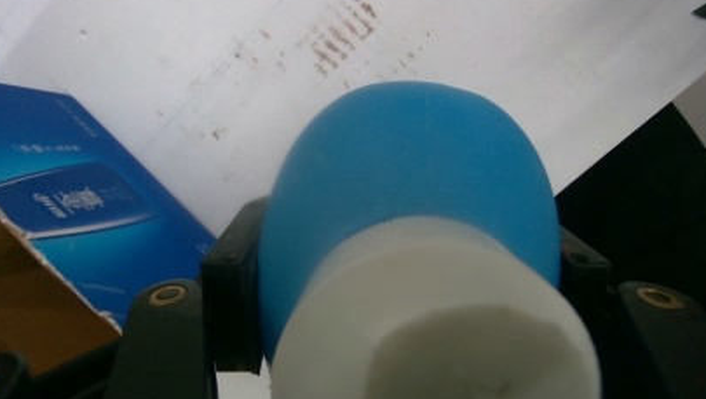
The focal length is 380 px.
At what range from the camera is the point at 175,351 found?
65mm

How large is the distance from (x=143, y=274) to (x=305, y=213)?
237 mm

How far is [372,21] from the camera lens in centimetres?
34.1

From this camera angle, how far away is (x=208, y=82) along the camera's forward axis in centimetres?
35.6

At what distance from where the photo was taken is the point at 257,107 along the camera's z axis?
1.177ft

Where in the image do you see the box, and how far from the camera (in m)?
[56, 216], 0.244 m

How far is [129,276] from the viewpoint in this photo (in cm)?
25.8

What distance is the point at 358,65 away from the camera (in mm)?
348

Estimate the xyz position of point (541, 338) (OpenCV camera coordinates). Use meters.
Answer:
(0.027, 0.020, 0.053)

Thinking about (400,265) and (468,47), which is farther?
(468,47)

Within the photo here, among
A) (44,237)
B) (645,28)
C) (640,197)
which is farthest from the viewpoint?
(640,197)

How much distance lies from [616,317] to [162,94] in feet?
1.278

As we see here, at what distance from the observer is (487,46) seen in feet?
1.121

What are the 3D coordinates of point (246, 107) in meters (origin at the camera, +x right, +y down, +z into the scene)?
(-0.102, -0.088, 0.359)

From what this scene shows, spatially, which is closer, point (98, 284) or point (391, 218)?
point (391, 218)

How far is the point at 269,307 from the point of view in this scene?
0.088m

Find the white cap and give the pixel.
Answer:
(433, 328)

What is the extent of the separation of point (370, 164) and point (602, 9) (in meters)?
0.371

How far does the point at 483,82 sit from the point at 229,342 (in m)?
0.331
